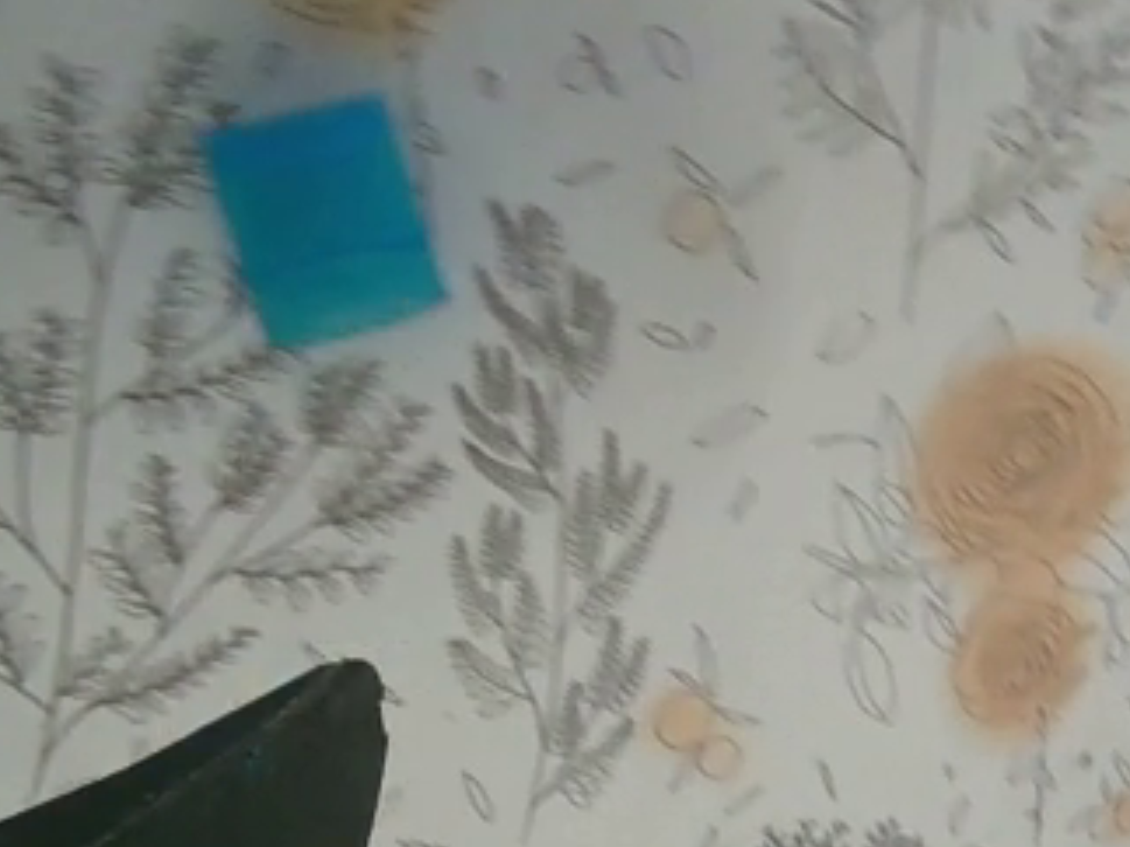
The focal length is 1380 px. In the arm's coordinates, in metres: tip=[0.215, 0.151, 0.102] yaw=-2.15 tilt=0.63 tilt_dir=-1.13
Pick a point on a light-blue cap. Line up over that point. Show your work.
Light-blue cap: at (320, 215)
Spot straight below the gripper: (578, 475)
Error right in the image ≈ -0.038 m
Error up in the image ≈ 0.045 m
Image right, in the arm's axes = (cos(yaw), sin(yaw)) = (cos(-2.15), sin(-2.15)) = (-0.547, -0.837)
Image up, in the arm's axes = (-sin(yaw), cos(yaw)) = (0.837, -0.547)
Move = error right * image right + error up * image up = -0.038 * (-0.547, -0.837) + 0.045 * (0.837, -0.547) = (0.058, 0.007) m
New position = tip + move = (0.215, 0.151) + (0.058, 0.007) = (0.273, 0.158) m
Length of the move = sqrt(0.058^2 + 0.007^2) = 0.058 m
Already lined up (within 0.02 m)? 0.058 >= 0.02, so no
